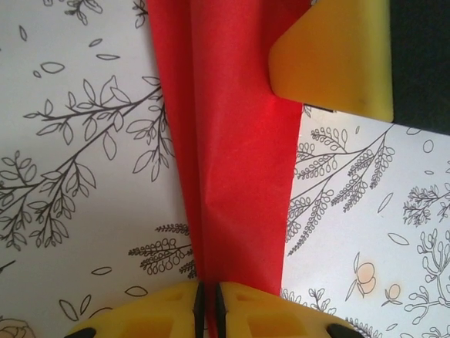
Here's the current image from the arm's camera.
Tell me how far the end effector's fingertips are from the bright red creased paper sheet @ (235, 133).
2.0in
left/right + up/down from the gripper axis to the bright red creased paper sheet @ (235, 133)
right by 0.3in, up by 1.8in
